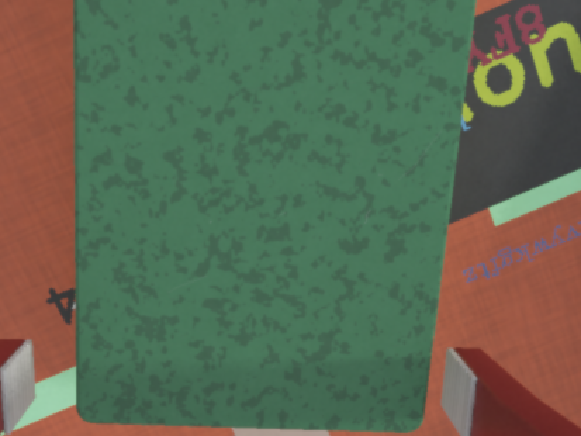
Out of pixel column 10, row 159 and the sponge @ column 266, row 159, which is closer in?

The sponge @ column 266, row 159.

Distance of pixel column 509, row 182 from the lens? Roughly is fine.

156 millimeters.

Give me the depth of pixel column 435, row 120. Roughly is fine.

118 millimeters.

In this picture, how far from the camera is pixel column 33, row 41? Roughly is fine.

140 millimeters.

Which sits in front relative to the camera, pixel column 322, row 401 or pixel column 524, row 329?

Pixel column 322, row 401.

